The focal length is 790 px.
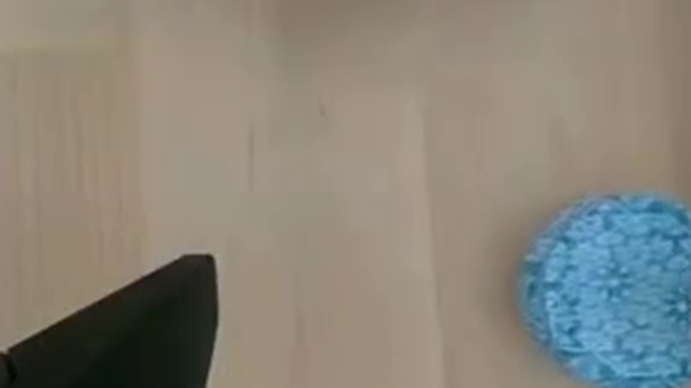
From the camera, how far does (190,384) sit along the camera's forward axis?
0.320 ft

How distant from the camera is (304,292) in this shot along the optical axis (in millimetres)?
264

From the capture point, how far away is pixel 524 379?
27.1 cm

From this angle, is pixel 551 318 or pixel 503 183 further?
pixel 503 183

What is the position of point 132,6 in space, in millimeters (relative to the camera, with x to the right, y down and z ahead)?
(-70, -63, 262)

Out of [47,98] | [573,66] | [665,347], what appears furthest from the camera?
[573,66]

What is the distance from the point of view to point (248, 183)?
26.4cm

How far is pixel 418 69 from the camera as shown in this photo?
10.71 inches

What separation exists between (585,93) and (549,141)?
23 millimetres

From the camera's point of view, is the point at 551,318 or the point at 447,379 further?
the point at 447,379

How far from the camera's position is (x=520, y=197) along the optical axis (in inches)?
10.79

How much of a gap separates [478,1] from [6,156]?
6.56 inches

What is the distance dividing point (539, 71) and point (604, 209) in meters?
0.062

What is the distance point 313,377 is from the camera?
26.3 centimetres

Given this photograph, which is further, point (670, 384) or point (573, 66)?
point (573, 66)

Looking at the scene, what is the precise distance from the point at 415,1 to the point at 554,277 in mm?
107

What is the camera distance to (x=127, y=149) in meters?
0.260

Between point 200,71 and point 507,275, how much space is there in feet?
0.413

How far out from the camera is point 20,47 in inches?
10.15

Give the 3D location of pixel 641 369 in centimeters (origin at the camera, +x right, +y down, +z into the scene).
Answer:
(9.0, 5.3, 23.5)

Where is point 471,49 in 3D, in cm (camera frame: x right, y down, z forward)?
(4.5, -5.1, 27.5)

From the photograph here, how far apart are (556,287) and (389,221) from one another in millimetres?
61

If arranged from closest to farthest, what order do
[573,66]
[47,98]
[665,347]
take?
[665,347] → [47,98] → [573,66]
